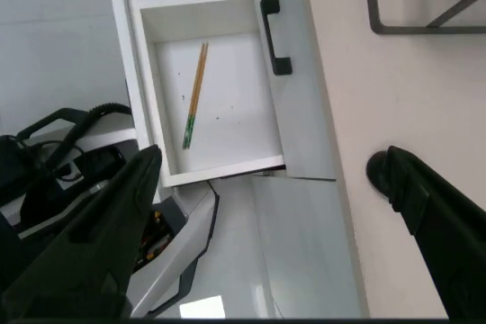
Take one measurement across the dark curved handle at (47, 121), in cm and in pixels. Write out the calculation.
Real span ≈ 16.8 cm
Endpoints: (21, 130), (83, 111)
Span in pixels = √((83 - 21)² + (130 - 111)²) = 65 px
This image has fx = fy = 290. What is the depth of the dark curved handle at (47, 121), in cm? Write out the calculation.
Distance = focal length · real span / span in pixels = 290 · 16.8 / 65 = 75.0 cm
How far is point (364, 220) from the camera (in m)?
0.24
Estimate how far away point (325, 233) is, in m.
0.35
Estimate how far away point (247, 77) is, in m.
0.64
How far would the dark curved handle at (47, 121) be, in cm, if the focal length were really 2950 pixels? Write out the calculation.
Distance = focal length · real span / span in pixels = 2950 · 16.8 / 65 = 762.5 cm
